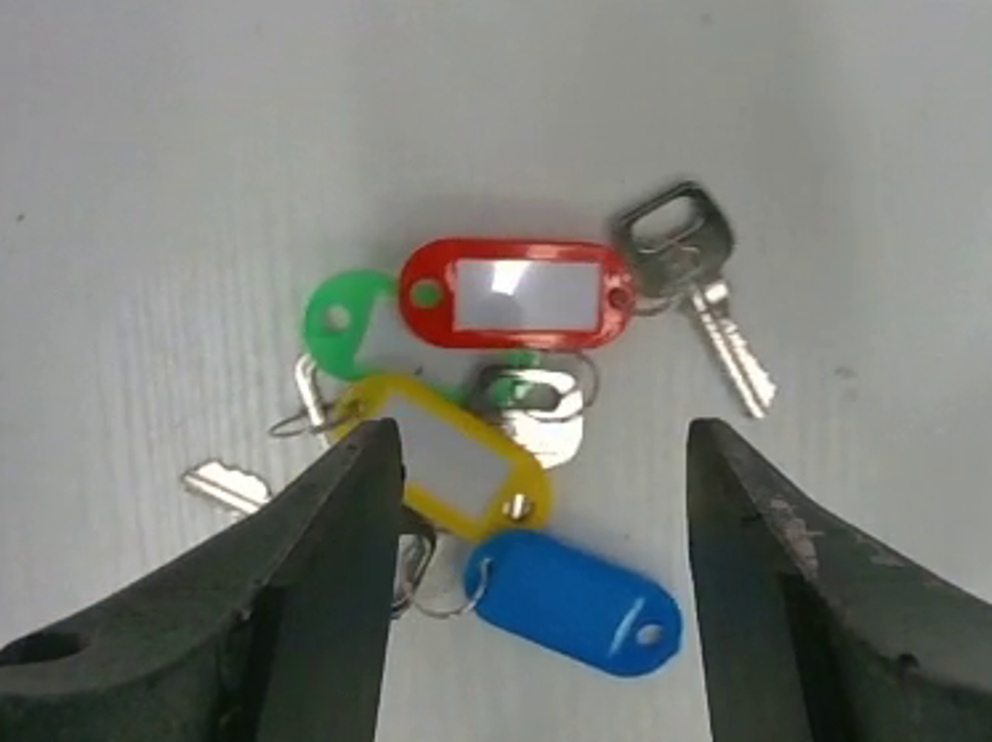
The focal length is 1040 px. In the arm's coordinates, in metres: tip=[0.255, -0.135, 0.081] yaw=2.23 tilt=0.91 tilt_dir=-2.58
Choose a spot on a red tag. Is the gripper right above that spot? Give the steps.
Red tag: pixel (514, 293)
Spot straight below the gripper: (502, 409)
Gap right in the picture ~ 0.003 m
Gap up in the picture ~ 0.023 m
Picture right, in the arm's axes = (cos(yaw), sin(yaw)) = (cos(2.23), sin(2.23)) = (-0.612, 0.790)
Picture up, in the arm's axes = (-sin(yaw), cos(yaw)) = (-0.790, -0.612)
Move = gap right * picture right + gap up * picture up = 0.003 * (-0.612, 0.790) + 0.023 * (-0.790, -0.612) = (-0.020, -0.012) m
Target = tip + move = (0.255, -0.135) + (-0.020, -0.012) = (0.235, -0.147) m
Distance to move = sqrt((-0.020)**2 + (-0.012)**2) = 0.023 m
Lined up (within 0.02 m)? 0.023 >= 0.02, so no
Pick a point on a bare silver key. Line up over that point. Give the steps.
Bare silver key: pixel (692, 267)
Spot straight below the gripper: (502, 409)
Gap right in the picture ~ 0.040 m
Gap up in the picture ~ 0.029 m
Picture right, in the arm's axes = (cos(yaw), sin(yaw)) = (cos(2.23), sin(2.23)) = (-0.612, 0.790)
Picture up, in the arm's axes = (-sin(yaw), cos(yaw)) = (-0.790, -0.612)
Move = gap right * picture right + gap up * picture up = 0.040 * (-0.612, 0.790) + 0.029 * (-0.790, -0.612) = (-0.047, 0.014) m
Target = tip + move = (0.255, -0.135) + (-0.047, 0.014) = (0.208, -0.121) m
Distance to move = sqrt((-0.047)**2 + 0.014**2) = 0.049 m
Lined up before the move (within 0.02 m)? 0.049 >= 0.02, so no
